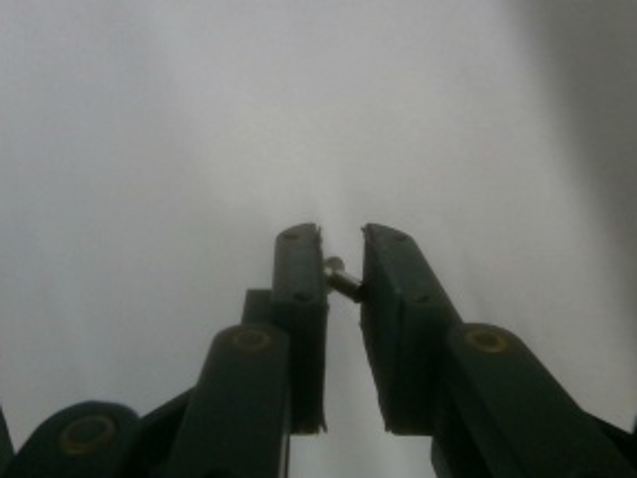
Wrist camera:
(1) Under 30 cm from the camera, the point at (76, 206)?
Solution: Yes.
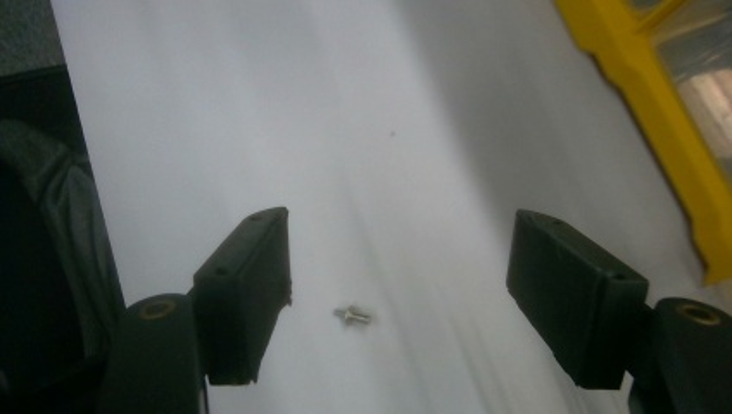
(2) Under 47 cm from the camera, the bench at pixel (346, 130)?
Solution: Yes.
